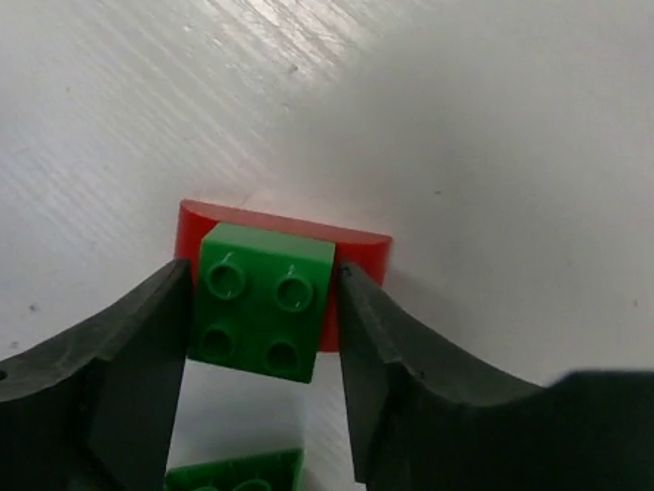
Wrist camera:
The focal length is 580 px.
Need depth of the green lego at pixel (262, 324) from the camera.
136 mm
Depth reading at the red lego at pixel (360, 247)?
155 mm
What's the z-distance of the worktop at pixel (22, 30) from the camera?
159 mm
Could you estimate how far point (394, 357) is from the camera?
87 mm
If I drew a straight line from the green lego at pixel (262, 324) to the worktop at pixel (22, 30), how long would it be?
113 mm
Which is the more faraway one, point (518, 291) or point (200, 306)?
point (518, 291)
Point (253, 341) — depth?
137 mm
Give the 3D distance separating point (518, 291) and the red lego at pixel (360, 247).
51 mm
